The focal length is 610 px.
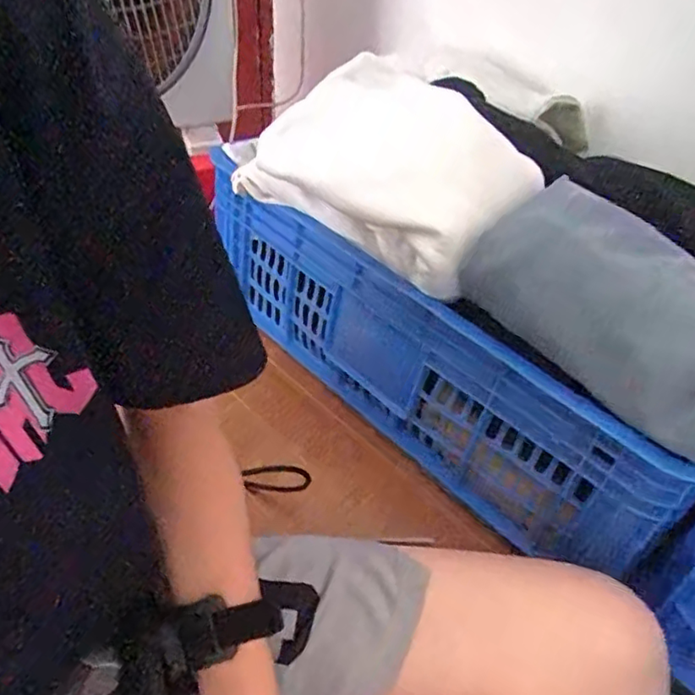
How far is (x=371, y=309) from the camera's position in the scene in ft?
1.90

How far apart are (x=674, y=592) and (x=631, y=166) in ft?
1.48

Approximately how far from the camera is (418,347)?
545mm

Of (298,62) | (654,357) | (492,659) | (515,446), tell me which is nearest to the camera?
(492,659)

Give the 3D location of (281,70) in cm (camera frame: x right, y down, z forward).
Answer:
(-12.3, -51.2, 112.0)

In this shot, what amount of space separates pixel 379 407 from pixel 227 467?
23.7 cm

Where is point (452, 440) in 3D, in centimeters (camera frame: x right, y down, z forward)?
(9.8, 8.7, 56.2)

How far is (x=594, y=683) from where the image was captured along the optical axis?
373 mm

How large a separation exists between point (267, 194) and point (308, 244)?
0.206 feet

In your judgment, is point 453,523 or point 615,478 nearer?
point 615,478

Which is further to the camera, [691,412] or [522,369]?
[522,369]

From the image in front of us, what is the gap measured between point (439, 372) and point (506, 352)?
7.6cm

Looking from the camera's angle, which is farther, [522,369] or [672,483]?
[522,369]

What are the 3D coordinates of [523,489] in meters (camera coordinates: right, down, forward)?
(0.154, 0.124, 0.528)

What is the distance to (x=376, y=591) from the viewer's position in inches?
16.31

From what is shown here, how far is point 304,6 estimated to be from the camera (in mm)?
967

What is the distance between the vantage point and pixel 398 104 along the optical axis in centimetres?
53.4

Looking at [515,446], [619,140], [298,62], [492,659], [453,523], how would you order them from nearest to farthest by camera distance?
[492,659] < [515,446] < [453,523] < [619,140] < [298,62]

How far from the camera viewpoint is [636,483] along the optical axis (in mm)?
444

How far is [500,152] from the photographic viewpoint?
0.52 meters

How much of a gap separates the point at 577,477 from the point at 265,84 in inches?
38.51

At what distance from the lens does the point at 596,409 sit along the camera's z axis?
1.459 feet

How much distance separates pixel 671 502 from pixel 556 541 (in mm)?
121
